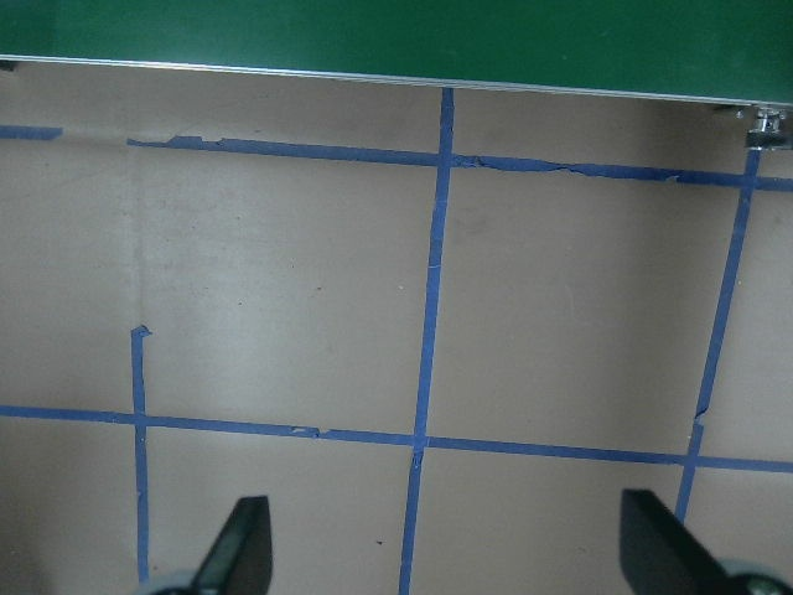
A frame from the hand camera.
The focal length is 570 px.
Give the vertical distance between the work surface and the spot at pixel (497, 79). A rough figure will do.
about 7 centimetres
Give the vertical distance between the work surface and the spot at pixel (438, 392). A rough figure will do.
about 0 centimetres
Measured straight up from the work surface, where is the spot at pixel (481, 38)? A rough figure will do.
about 7 centimetres
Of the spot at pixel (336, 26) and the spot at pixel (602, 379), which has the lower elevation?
the spot at pixel (602, 379)
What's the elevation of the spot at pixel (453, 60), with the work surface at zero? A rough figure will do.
about 7 centimetres
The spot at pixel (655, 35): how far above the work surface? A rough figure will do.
about 7 centimetres
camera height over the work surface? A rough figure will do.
about 46 centimetres
